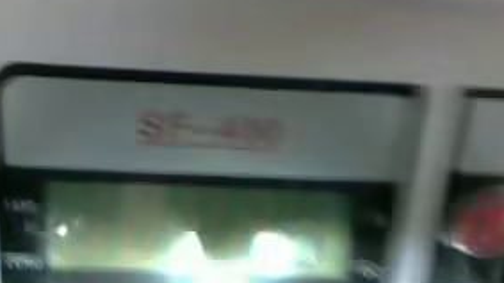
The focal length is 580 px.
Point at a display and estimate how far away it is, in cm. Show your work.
Location: (200, 234)
Opposite edges: (47, 230), (350, 239)
Size in pixels = √((350 − 47)² + (239 − 230)²) = 303 px
True size ≈ 5.1 cm
Depth = focal length × true size / size in pixels = 580 × 5.1 / 303 = 9.8 cm
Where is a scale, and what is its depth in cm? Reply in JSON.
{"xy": [196, 77], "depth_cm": 8.9}
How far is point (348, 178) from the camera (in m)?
0.096
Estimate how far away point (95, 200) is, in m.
0.094
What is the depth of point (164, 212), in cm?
9.5
